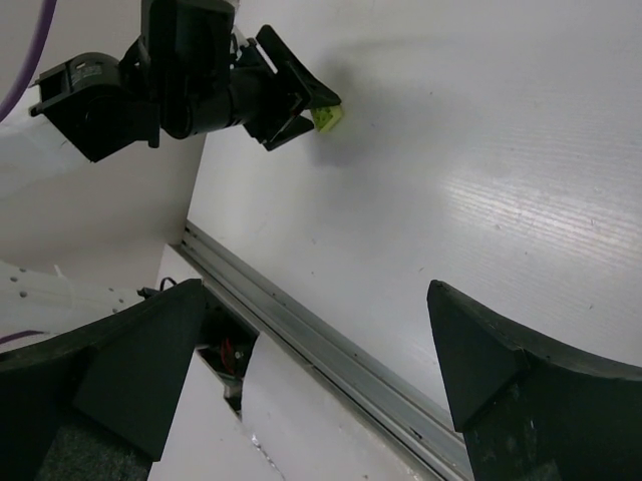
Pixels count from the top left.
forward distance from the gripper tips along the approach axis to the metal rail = 2 centimetres.
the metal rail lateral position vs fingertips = 9 centimetres to the right.
